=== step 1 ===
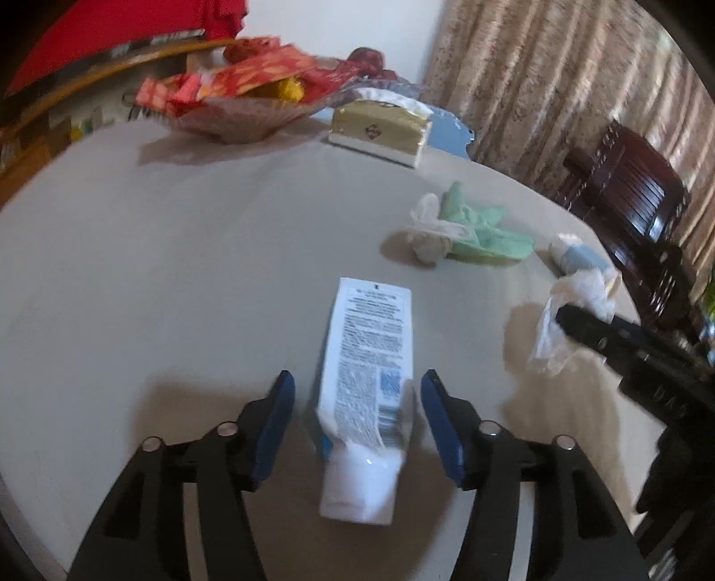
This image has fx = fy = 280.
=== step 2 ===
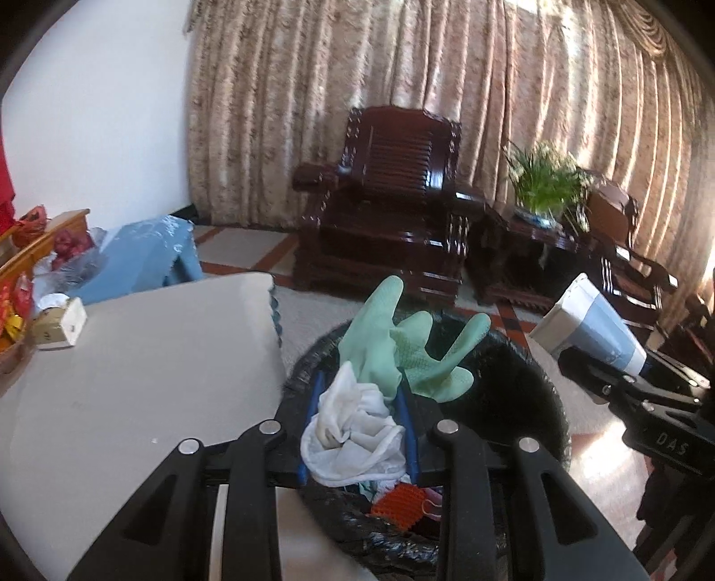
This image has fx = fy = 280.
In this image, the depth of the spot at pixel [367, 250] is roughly 1166mm.
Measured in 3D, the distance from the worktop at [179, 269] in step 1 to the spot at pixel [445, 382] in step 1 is 176mm.
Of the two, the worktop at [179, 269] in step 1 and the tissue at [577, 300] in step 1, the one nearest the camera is the tissue.
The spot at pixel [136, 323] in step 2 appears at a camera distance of 350mm.
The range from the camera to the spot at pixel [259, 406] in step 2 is 276mm.
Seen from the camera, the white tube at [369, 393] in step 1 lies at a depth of 122mm.
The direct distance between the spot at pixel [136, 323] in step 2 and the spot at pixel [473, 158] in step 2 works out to 1865mm.
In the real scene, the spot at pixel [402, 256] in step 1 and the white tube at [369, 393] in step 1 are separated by 107mm, point to point.
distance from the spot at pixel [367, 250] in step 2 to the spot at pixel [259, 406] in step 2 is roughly 967mm
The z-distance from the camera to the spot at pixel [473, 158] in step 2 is 1473mm.
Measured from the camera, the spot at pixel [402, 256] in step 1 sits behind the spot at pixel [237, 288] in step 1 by 42mm.
